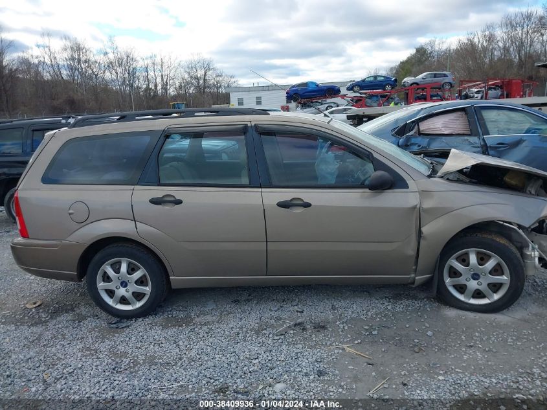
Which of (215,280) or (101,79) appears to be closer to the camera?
(215,280)

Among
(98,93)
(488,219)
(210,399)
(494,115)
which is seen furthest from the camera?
(98,93)

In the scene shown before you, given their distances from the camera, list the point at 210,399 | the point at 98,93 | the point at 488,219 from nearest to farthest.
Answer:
the point at 210,399 < the point at 488,219 < the point at 98,93

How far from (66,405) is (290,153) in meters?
2.45

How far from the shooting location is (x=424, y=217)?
3352mm

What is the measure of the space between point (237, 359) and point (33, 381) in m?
1.43

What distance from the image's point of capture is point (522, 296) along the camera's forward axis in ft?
12.3

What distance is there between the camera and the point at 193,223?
11.2 feet

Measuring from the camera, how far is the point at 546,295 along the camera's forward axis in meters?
3.76

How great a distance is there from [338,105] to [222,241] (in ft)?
91.3

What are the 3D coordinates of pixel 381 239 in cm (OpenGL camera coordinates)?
(90, -29, -337)

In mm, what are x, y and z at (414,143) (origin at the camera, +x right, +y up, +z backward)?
(2119, 924, -6113)

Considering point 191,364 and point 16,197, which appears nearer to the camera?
point 191,364

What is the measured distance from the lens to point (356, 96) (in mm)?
19734

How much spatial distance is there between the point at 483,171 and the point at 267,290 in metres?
2.36

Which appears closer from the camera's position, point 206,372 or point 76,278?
point 206,372

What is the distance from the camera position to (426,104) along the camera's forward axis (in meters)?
6.88

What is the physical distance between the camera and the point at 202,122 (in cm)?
359

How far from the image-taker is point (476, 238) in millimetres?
3338

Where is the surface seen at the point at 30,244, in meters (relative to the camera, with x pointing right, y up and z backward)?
(-2.15, -0.35, -3.61)

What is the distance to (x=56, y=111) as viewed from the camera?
50.4m

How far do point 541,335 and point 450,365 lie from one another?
90 cm

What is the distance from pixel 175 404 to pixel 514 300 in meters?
2.78
